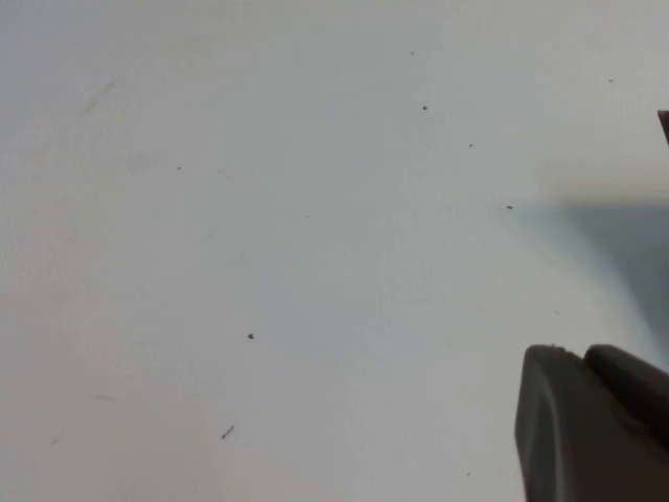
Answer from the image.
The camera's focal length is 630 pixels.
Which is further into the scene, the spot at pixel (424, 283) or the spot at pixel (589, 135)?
The spot at pixel (589, 135).
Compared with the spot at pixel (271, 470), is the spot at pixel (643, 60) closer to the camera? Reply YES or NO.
NO
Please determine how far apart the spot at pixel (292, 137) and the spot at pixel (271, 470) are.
About 164 millimetres, straight-line.
